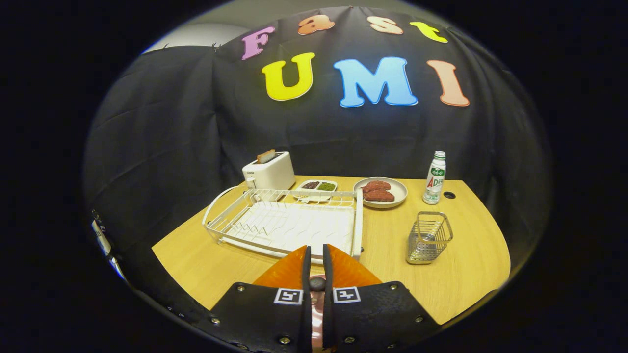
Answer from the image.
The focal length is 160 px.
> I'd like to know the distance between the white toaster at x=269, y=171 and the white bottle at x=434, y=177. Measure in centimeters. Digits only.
53.4
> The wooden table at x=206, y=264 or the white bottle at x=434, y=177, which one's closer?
wooden table
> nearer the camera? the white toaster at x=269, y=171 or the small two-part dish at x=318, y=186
white toaster
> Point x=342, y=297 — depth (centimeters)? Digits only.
6.0
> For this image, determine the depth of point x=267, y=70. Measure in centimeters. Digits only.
60.0
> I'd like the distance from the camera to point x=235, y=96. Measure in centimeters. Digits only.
71.2
